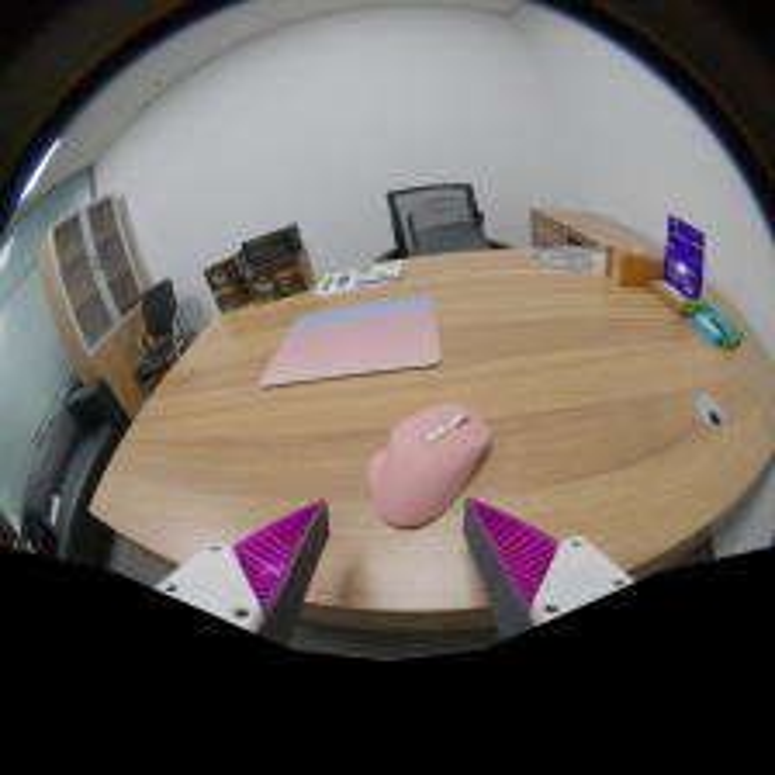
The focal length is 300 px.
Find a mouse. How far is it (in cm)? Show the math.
Position in the image: (430, 454)
Opposite edges: (391, 437), (461, 489)
Span in pixels = √((461 - 391)² + (489 - 437)²) = 87 px
True span ≈ 7.1 cm
Depth = focal length × true span / span in pixels = 300 × 7.1 / 87 = 24.5 cm
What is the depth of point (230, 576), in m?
0.07
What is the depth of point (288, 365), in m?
0.44
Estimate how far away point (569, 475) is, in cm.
22.3
